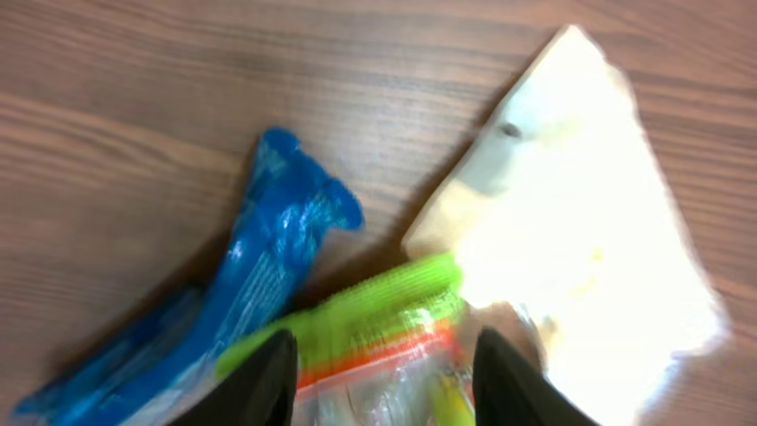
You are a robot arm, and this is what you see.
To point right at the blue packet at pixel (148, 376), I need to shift 9 centimetres to the left and 5 centimetres down.
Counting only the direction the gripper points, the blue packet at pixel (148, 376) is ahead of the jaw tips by 4 centimetres.
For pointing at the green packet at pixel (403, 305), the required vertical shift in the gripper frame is down.
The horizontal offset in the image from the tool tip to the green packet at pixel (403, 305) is 1 centimetre to the right.
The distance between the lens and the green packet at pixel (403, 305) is 16 centimetres.
